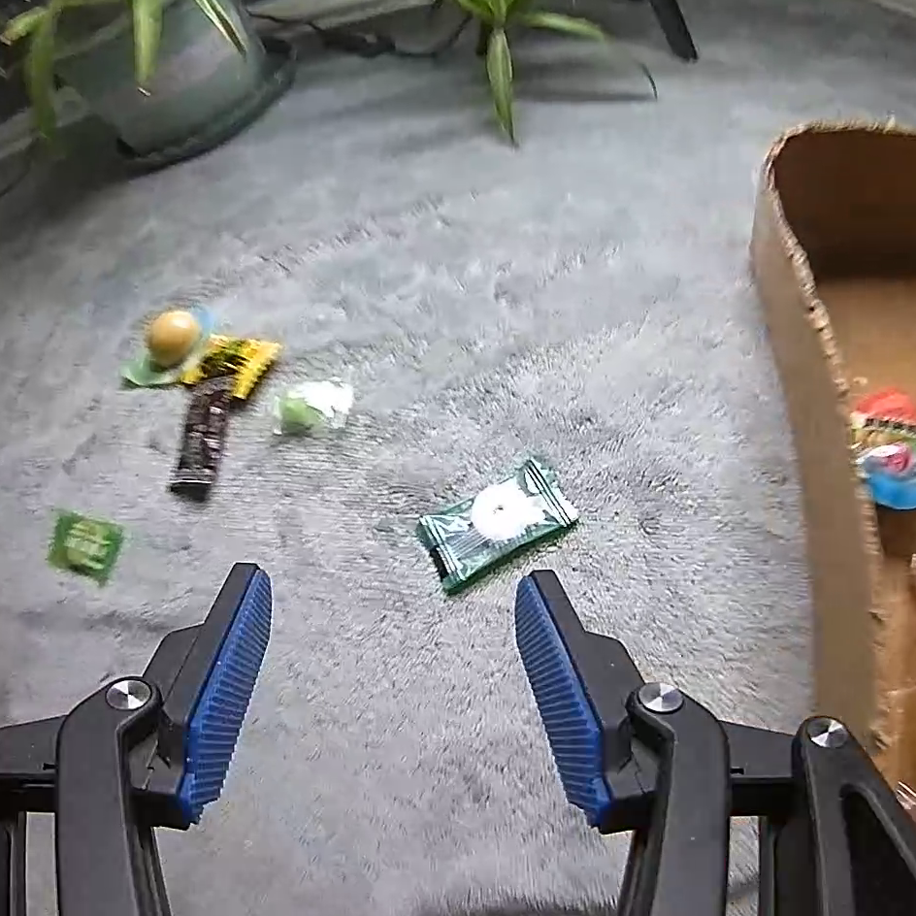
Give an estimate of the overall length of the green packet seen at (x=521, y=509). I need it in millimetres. 47 millimetres
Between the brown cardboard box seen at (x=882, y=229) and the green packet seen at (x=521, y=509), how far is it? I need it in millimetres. 183 millimetres
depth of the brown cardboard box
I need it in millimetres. 162 millimetres
